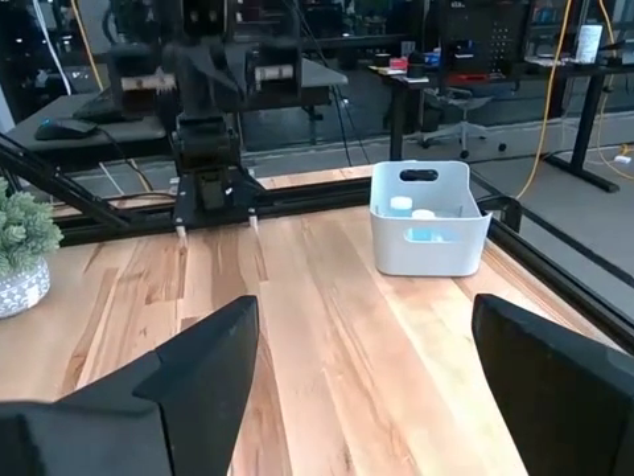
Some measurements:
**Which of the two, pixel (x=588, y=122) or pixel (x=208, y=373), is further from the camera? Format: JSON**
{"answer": "pixel (x=588, y=122)"}

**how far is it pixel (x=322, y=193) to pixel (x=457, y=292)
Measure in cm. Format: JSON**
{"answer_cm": 31.3}

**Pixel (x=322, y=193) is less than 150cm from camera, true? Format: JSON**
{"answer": true}

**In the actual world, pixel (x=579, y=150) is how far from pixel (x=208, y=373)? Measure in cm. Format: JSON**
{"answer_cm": 355.5}

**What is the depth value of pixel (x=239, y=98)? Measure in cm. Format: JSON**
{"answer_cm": 42.9}

